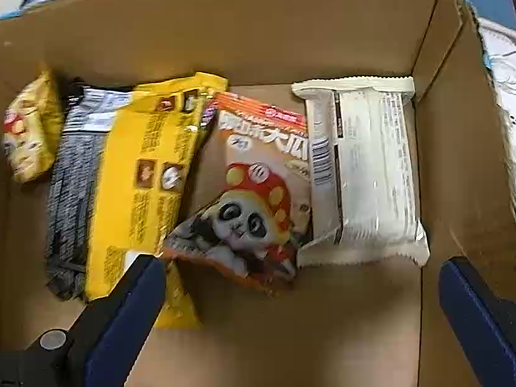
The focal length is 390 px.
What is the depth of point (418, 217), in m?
0.203
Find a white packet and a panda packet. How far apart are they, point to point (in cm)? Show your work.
White packet: at (364, 200), depth ≈ 19.7 cm
Panda packet: at (249, 234), depth ≈ 20.0 cm
Offset in the image plane ≈ 6.2 cm
Depth offset = 20.0 − 19.7 = 0.3 cm
Distance = √(offset in the image plane² + depth offset²) = √(6.2² + 0.3²) = 6.2 cm
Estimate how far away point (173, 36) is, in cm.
20.7
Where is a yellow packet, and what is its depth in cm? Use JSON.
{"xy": [152, 141], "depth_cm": 21.5}
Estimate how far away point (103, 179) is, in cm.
20.9
